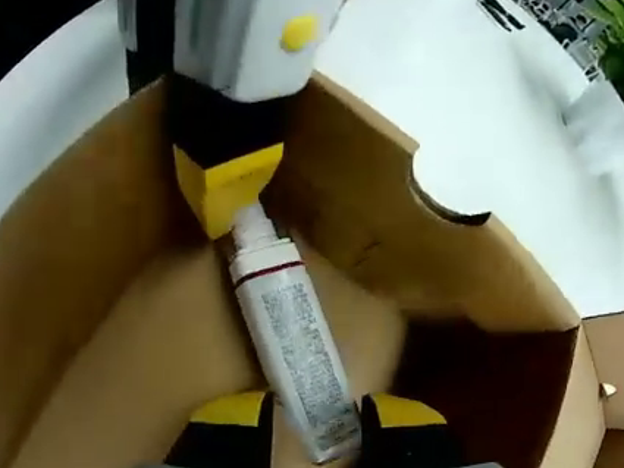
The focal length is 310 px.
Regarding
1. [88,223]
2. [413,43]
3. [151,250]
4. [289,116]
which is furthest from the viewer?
[413,43]

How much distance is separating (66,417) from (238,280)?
11.0cm

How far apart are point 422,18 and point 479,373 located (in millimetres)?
418

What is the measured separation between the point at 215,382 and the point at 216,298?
0.038m

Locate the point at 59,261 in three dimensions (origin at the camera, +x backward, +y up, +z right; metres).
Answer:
(-0.066, -0.006, -0.071)

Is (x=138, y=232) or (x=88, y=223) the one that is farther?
(x=138, y=232)

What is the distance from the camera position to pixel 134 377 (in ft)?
0.355

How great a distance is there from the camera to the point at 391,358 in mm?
146

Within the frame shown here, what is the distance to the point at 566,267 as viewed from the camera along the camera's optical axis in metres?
0.234

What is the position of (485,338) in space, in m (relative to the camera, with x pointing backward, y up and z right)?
(-0.117, -0.045, 0.078)

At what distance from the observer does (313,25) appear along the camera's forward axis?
0.050m

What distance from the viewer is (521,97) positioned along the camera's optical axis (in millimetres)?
335

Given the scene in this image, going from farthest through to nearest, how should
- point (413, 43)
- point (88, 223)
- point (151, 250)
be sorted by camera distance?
point (413, 43) → point (151, 250) → point (88, 223)

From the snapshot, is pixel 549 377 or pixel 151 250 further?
pixel 151 250

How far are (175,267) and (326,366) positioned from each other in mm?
80

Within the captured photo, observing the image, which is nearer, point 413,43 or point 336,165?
point 336,165

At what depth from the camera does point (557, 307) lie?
0.083 m

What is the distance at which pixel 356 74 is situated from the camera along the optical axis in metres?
0.221

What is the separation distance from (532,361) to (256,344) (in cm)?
11.0

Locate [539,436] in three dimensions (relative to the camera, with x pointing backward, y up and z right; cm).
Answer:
(-6.5, -6.5, 7.7)

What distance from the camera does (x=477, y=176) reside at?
0.223m

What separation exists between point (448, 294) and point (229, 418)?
9.3 cm

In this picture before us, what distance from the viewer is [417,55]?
0.269 m
